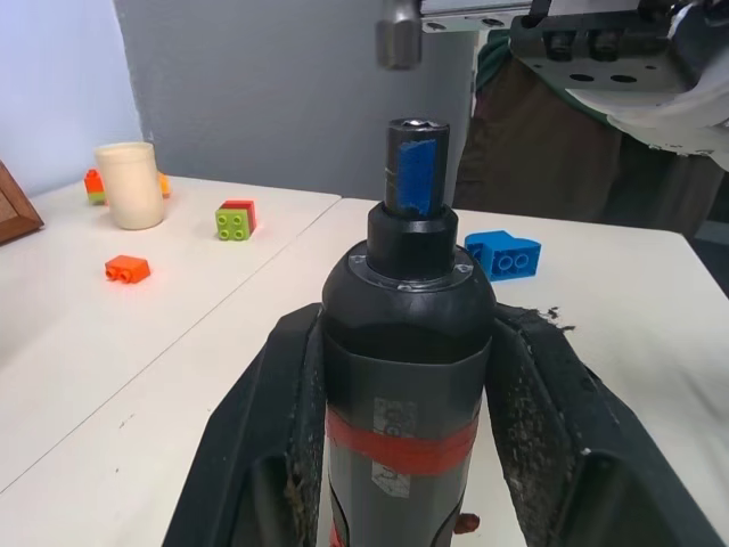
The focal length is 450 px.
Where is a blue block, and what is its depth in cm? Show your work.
Position in the image: (507, 256)
Opposite edges: (503, 231), (503, 279)
Apparent size = 279 − 231 = 48 px
Physical size ≈ 4.4 cm
Depth = focal length × physical size ÷ apparent size = 450 × 4.4 ÷ 48 = 41.3 cm
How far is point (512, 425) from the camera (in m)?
0.079
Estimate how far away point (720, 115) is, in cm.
12.4
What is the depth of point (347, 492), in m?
0.104
